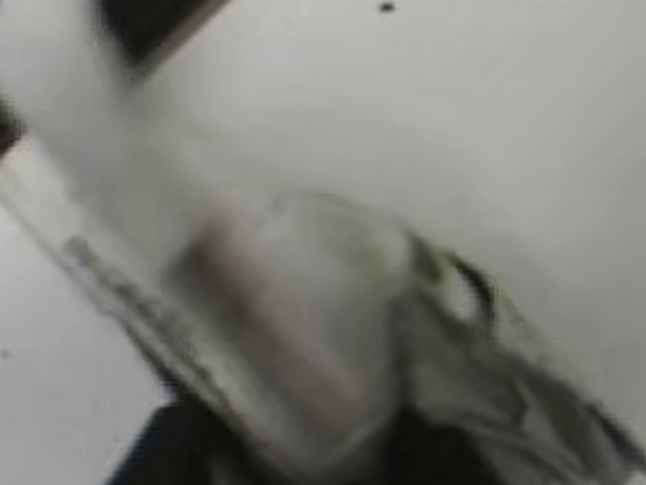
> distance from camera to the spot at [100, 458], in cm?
about 12.3 cm
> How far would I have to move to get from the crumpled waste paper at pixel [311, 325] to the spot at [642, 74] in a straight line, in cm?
about 4.3 cm
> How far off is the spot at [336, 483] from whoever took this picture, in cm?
about 11.6 cm
